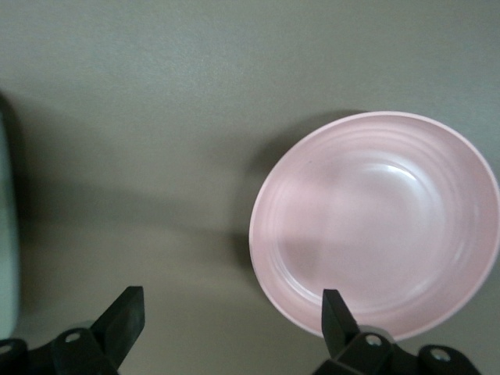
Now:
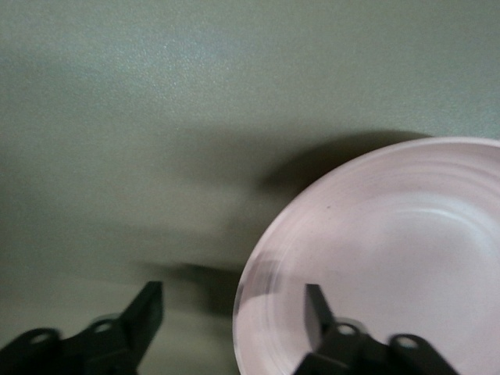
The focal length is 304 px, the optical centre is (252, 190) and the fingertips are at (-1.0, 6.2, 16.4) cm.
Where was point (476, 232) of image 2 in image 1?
[409, 177]
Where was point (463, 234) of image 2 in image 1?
[400, 179]
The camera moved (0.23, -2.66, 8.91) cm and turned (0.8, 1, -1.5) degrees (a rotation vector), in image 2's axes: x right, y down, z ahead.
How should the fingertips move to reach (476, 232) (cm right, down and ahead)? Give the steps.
Same point in image 1: (409, 177)
Lens distortion: small
Without the rotation = (409, 177) rotated by (-0.8, -1, 1.5) degrees = (403, 185)
Parallax in x = 403 - 476 = -73 px
Pixels from centre = 403 - 252 = 151 px
Depth = (focal length * move right - pixels from centre * move ahead) / parallax = (304 * 0.23 - 151 * 8.91) / (-73) = (69.92 - 1345.41) / (-73) = -1275.49 / (-73) = 17.5 cm
Right of the camera: about 13.1 cm
Down from the camera: about 2.4 cm
From the fingertips = (right, down, depth) - fingertips = (13.1, 2.4, 17.5) - (-1.0, 6.2, 16.4) = (14.1, -3.8, 1.1) cm
Between the fingers? no
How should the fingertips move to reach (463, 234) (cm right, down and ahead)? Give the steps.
Same point in image 1: (400, 179)
Lens distortion: small
Without the rotation = (400, 179) rotated by (-0.8, -1, 1.5) degrees = (394, 187)
Parallax in x = 394 - 463 = -69 px
Pixels from centre = 394 - 252 = 142 px
Depth = (focal length * move right - pixels from centre * move ahead) / parallax = (304 * 0.23 - 142 * 8.91) / (-69) = (69.92 - 1265.22) / (-69) = -1195.3 / (-69) = 17.3 cm
Right of the camera = (x - centre x) * depth / focal length = (463 - 252) * 17.3 / 304 = 12.0 cm
Down from the camera = (y - centre y) * depth / focal length = (234 - 190) * 17.3 / 304 = 2.5 cm
From the fingertips = (right, down, depth) - fingertips = (12.0, 2.5, 17.3) - (-1.0, 6.2, 16.4) = (13.0, -3.7, 0.9) cm
Between the fingers? no
